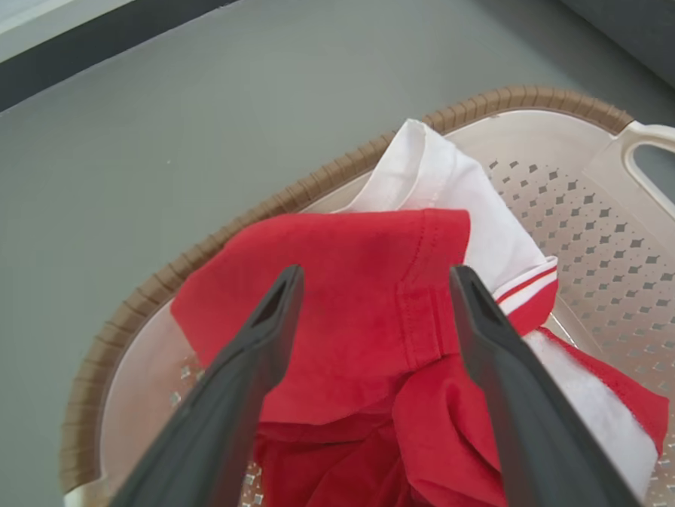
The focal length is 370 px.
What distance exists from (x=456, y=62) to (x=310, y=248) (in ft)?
1.18

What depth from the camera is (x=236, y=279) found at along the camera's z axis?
0.15m

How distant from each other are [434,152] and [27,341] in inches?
13.68

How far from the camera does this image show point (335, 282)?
16.0 centimetres

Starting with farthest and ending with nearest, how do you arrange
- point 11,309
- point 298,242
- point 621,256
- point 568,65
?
point 568,65 → point 11,309 → point 621,256 → point 298,242

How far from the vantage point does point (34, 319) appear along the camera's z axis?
31.4cm

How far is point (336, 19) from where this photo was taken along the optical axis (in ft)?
1.40

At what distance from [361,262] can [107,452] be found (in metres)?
0.12

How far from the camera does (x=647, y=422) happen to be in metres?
0.17

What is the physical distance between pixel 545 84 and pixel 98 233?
477 millimetres

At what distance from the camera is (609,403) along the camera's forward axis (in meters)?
0.17

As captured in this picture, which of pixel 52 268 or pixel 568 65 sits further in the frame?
pixel 568 65

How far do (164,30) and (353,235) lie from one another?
41.8 cm

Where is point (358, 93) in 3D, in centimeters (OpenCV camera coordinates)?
(2.4, -17.0, 39.0)

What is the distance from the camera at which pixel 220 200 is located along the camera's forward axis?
1.147 ft

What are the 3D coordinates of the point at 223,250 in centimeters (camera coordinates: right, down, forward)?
(-4.7, -0.1, 15.7)

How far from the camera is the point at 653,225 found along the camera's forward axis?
0.19 meters

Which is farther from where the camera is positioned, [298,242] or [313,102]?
[313,102]

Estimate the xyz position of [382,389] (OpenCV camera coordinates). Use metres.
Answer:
(0.024, 0.073, 0.191)

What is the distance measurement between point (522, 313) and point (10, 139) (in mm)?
488

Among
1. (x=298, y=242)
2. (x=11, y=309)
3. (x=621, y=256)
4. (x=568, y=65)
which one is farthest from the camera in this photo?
(x=568, y=65)

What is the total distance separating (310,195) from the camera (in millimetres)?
182
